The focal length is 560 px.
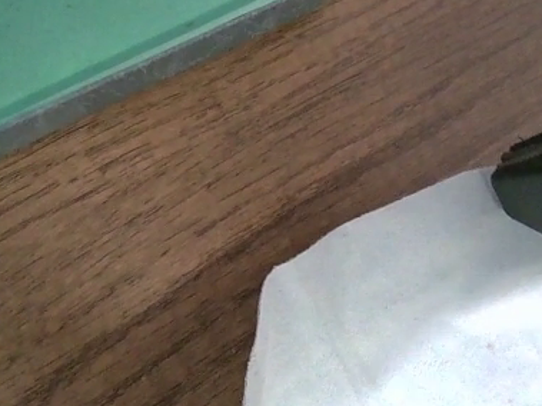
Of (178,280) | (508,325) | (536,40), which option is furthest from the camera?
(536,40)

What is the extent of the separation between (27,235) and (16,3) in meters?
0.062

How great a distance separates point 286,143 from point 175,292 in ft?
0.175

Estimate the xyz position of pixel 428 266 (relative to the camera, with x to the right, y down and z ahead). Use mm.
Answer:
(45, 18, 160)

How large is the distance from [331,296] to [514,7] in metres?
0.123

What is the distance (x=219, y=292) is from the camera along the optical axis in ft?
0.482

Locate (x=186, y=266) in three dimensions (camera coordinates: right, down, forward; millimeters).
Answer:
(-22, 17, 146)

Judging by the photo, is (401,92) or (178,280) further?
(401,92)

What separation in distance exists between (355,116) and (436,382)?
8.1cm

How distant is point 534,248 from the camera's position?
6.41 inches

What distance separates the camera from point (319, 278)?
0.506ft

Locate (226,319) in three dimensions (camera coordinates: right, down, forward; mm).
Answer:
(-12, 31, 146)

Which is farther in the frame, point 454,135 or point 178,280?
point 454,135

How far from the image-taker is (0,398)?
0.126 m

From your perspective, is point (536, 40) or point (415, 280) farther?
point (536, 40)

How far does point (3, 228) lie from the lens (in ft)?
0.446

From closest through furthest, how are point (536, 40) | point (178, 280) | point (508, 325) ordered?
point (178, 280) → point (508, 325) → point (536, 40)

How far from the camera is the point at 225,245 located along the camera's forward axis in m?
0.151

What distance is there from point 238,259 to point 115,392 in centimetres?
4.6

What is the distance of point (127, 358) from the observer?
136 millimetres

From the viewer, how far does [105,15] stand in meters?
0.156

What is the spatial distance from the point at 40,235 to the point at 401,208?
10.0 cm

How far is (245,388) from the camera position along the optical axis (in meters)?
0.142
